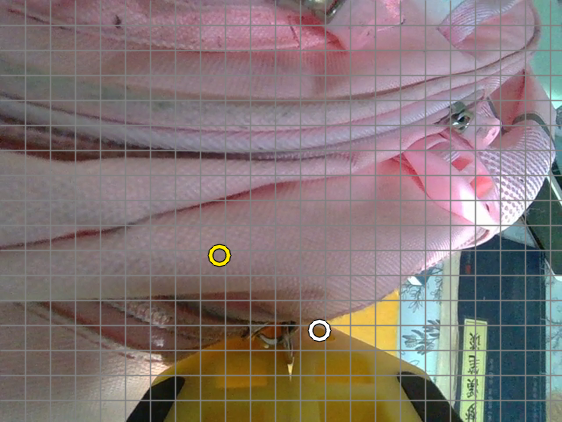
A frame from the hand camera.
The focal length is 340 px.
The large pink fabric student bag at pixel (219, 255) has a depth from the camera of three inches.
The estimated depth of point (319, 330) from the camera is three inches.
